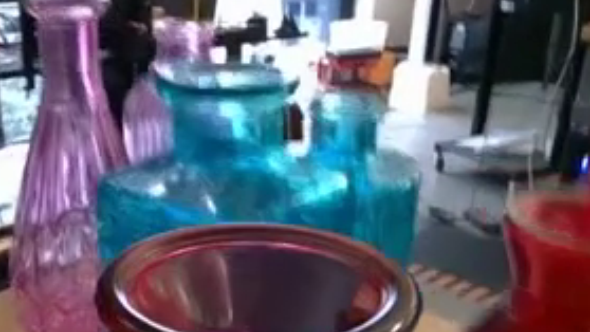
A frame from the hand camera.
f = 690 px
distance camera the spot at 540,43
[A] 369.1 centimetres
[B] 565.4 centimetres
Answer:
A
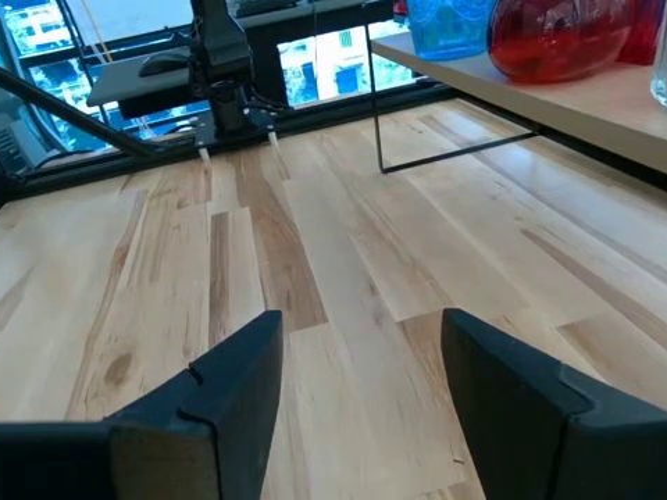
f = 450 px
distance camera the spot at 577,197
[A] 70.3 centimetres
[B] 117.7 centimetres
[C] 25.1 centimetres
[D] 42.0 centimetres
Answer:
D
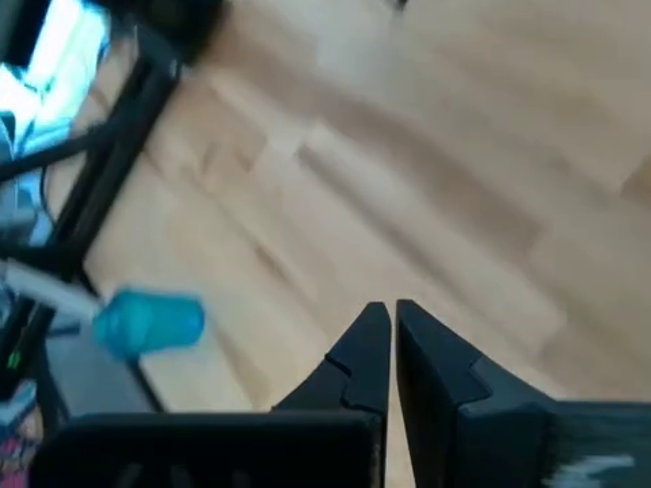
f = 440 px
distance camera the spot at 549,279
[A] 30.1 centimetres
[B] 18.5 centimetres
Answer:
A
